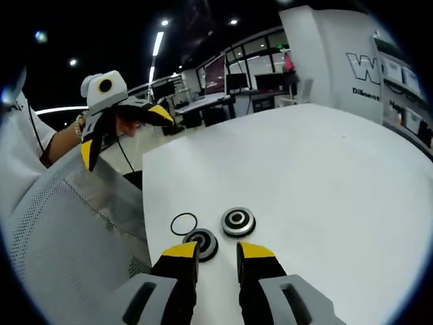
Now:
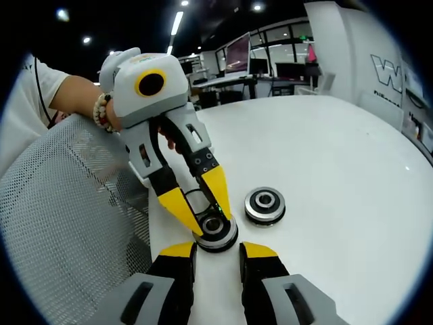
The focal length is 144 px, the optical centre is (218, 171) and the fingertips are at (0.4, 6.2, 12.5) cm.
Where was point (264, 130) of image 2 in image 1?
[241, 151]
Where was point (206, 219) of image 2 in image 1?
[191, 237]
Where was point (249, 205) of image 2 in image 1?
[224, 223]
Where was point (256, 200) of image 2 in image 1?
[229, 219]
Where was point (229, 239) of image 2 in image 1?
[210, 250]
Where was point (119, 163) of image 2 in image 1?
[110, 190]
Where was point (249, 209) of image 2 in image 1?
[225, 226]
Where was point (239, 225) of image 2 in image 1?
[218, 239]
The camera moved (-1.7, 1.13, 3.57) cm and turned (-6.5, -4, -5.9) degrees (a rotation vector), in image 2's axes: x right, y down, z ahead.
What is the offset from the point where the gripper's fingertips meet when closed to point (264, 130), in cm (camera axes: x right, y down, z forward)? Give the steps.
In image 1: (241, 151)
Lens distortion: small
With the camera's turn undone = (241, 151) rotated by (6.5, 4, 5.9) degrees = (255, 137)
Parallax in x = 255 - 264 = -9 px, too small to triangulate
Estimated depth ≈ 29.2 cm
Right of the camera ≈ 10.0 cm
Down from the camera ≈ -8.9 cm
From the fingertips = (right, down, depth) - fingertips = (10.0, -8.9, 29.2) - (0.4, 6.2, 12.5) = (9.6, -15.1, 16.7) cm
Between the fingers? no
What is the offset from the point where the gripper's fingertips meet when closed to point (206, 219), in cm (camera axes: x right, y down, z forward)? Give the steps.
In image 1: (191, 237)
Lens distortion: small
With the camera's turn undone = (191, 237) rotated by (6.5, 4, 5.9) degrees = (197, 215)
Parallax in x = 197 - 206 = -9 px, too small to triangulate
Estimated depth ≈ 13.1 cm
Right of the camera ≈ -1.1 cm
Down from the camera ≈ 4.6 cm
From the fingertips = (right, down, depth) - fingertips = (-1.1, 4.6, 13.1) - (0.4, 6.2, 12.5) = (-1.5, -1.6, 0.6) cm
Between the fingers? maybe
